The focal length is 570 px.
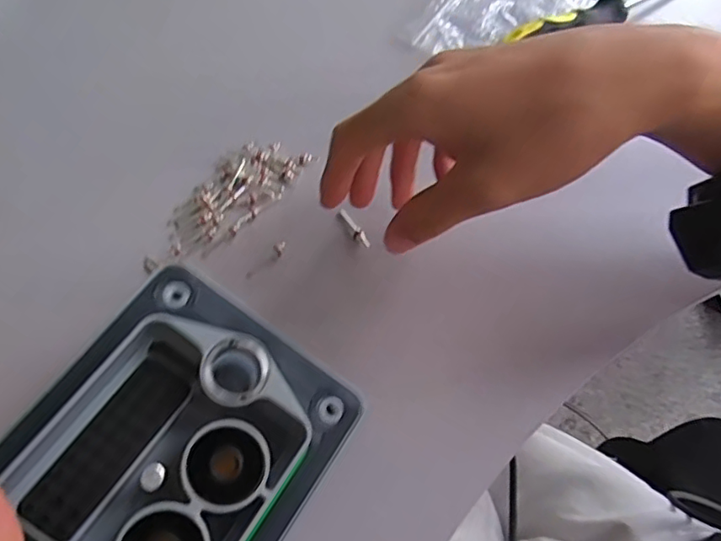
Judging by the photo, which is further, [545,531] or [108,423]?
[545,531]

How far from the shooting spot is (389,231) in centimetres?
26.2

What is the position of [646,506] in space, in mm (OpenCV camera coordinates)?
(206, 170, 409)

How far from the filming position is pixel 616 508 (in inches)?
15.73

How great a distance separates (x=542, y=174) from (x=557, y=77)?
0.035m

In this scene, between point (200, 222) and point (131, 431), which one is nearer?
point (131, 431)

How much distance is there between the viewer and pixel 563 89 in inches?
7.99

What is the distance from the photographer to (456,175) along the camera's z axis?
0.227 meters

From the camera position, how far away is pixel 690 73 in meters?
0.193

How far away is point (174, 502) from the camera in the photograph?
194 millimetres

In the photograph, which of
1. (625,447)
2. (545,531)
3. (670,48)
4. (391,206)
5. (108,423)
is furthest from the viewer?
(625,447)

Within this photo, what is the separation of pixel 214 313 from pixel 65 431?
7.3 centimetres

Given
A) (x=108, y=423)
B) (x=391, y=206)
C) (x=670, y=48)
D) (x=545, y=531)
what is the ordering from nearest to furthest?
(x=670, y=48), (x=108, y=423), (x=391, y=206), (x=545, y=531)

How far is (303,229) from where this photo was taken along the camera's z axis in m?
0.333

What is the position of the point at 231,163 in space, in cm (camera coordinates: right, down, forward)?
(-7.8, -6.5, 34.4)

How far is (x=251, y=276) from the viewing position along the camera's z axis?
31.8 cm

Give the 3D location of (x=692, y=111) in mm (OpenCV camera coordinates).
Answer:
(119, -57, 203)

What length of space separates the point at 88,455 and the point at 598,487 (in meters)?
0.341

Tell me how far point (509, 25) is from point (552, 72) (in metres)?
0.218

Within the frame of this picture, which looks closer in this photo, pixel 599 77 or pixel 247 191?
pixel 599 77

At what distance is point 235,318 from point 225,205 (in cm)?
10.3

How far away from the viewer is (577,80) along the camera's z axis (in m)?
0.202

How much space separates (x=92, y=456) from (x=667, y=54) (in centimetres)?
27.0
